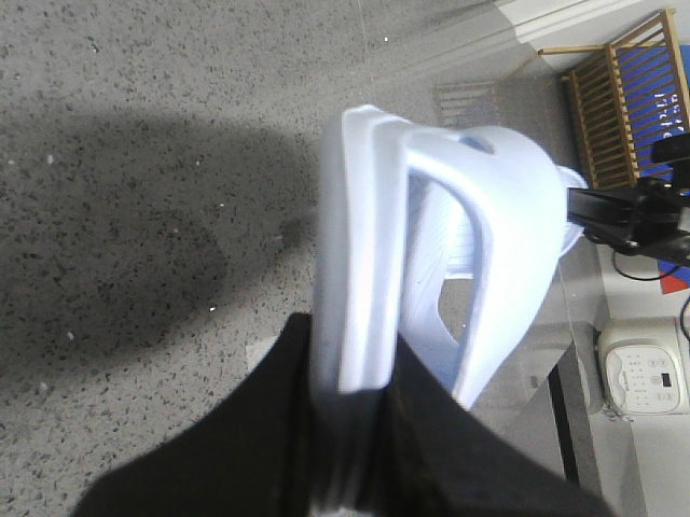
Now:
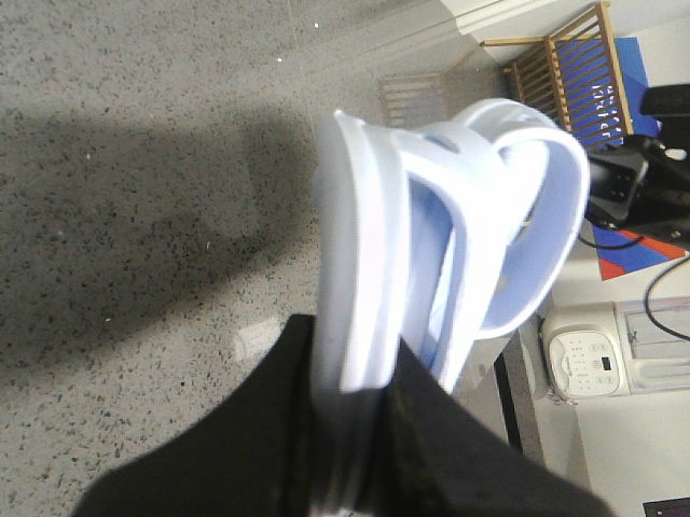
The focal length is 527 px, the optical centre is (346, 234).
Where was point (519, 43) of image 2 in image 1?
[578, 51]
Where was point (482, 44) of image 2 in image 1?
[540, 52]
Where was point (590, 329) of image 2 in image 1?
[649, 343]
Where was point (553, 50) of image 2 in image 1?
[614, 58]
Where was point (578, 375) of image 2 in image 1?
[635, 390]
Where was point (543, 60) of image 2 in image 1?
[604, 68]
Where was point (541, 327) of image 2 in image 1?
[597, 340]
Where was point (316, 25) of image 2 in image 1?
[385, 39]
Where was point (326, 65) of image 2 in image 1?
[391, 73]
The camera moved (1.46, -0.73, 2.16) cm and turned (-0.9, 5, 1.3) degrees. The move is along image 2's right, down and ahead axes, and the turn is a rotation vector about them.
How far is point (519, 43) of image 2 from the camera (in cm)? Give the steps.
Same point in image 1: (578, 51)
Lens distortion: small
Without the rotation = (578, 51) rotated by (0.9, -5, -1.3) degrees = (522, 43)
Parallax in x = 522 − 519 = 3 px, too small to triangulate
Depth by eye ≈ 133.8 cm
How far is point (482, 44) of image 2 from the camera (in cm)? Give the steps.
Same point in image 1: (540, 52)
Lens distortion: small
Without the rotation = (540, 52) rotated by (0.9, -5, -1.3) degrees = (486, 44)
Parallax in x = 486 − 482 = 4 px, too small to triangulate
Depth by eye ≈ 130.8 cm
